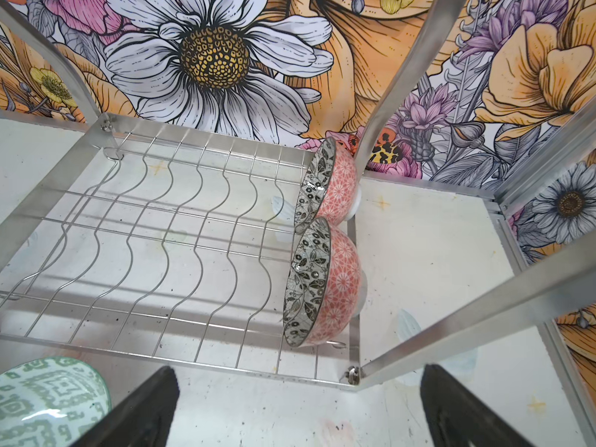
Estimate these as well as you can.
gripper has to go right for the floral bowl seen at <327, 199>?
yes

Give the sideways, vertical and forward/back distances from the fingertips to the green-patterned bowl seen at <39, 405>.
left: 22.5 centimetres; down: 13.3 centimetres; forward: 7.3 centimetres

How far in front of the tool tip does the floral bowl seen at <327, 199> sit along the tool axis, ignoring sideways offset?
18.8 centimetres

